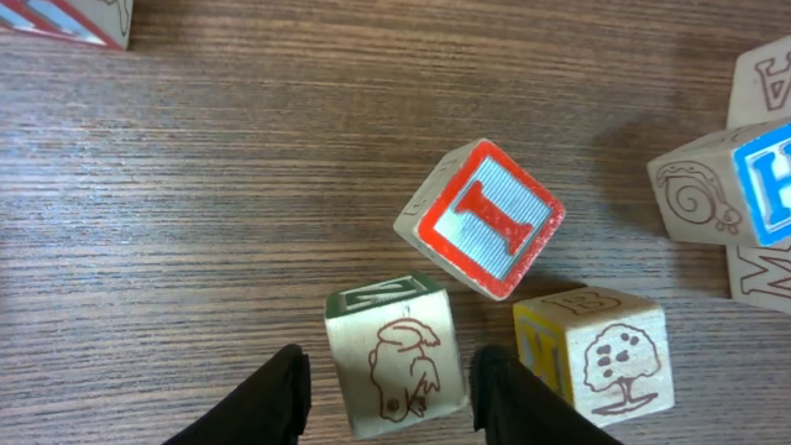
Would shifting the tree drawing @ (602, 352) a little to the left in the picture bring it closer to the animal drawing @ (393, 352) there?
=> yes
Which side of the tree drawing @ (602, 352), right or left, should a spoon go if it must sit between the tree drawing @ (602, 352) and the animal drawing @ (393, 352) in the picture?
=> left
